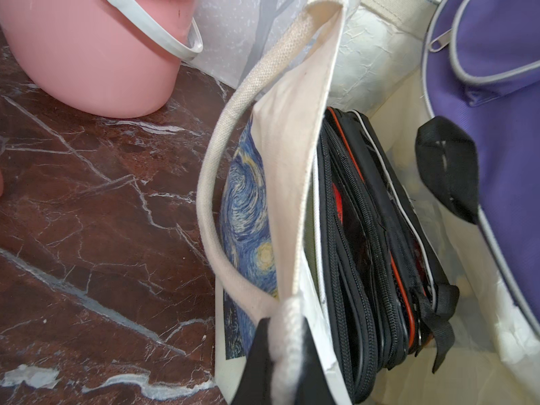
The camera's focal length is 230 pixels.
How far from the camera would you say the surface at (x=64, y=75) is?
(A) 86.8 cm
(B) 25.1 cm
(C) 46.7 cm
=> (B) 25.1 cm
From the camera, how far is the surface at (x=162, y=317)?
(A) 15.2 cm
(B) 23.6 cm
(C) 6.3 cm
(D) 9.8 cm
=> (B) 23.6 cm
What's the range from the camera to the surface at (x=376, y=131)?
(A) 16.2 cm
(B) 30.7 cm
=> (B) 30.7 cm
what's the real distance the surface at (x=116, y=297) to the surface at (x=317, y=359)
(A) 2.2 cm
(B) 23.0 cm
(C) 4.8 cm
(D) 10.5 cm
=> (B) 23.0 cm
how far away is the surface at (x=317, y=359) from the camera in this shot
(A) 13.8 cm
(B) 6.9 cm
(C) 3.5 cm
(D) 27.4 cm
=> (B) 6.9 cm
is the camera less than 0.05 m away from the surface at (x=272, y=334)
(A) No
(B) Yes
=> (A) No
